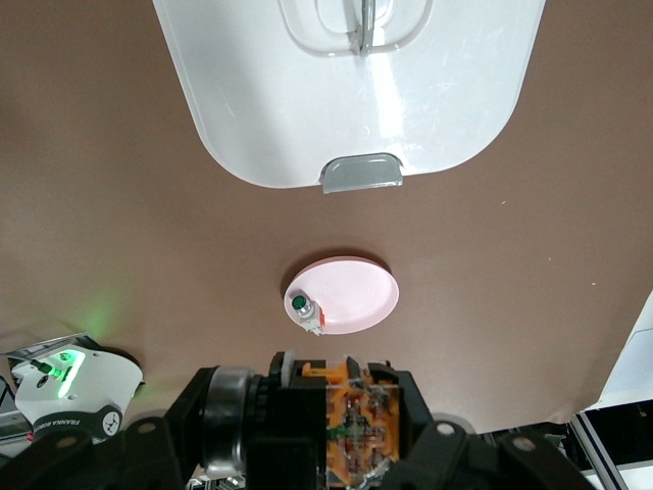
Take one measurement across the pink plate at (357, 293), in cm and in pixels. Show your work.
Actual span ≈ 17.9 cm
Opposite edges: (285, 302), (397, 288)
Apparent span = √((397 − 285)² + (302 − 288)²) = 113 px
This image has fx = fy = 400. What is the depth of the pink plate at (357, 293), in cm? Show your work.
Depth = focal length × actual span / apparent span = 400 × 17.9 / 113 = 63.4 cm
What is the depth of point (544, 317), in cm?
74.8
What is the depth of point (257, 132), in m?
0.283
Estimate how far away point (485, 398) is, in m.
0.963
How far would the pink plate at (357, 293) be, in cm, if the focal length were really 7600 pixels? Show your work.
Depth = focal length × actual span / apparent span = 7600 × 17.9 / 113 = 1203.9 cm
